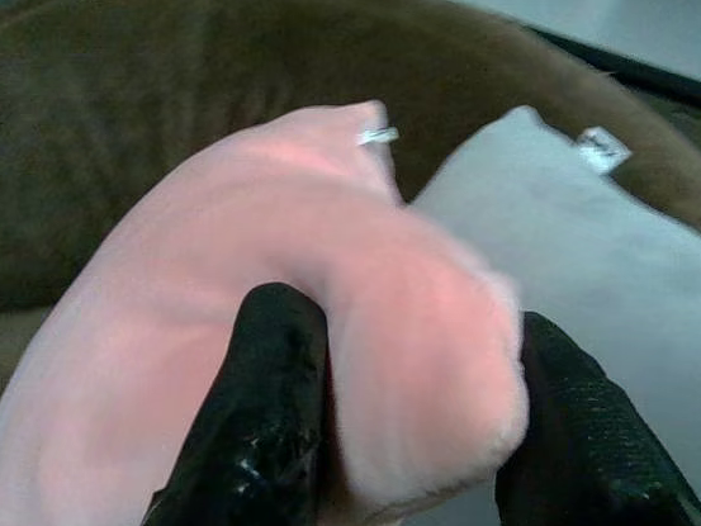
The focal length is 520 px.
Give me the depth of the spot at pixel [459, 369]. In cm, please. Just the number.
6.1
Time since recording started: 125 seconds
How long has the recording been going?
125 seconds
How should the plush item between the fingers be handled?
Squeeze gently and lift slowly
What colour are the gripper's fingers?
Black
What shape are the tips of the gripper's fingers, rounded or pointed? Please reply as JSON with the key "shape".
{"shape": "rounded"}
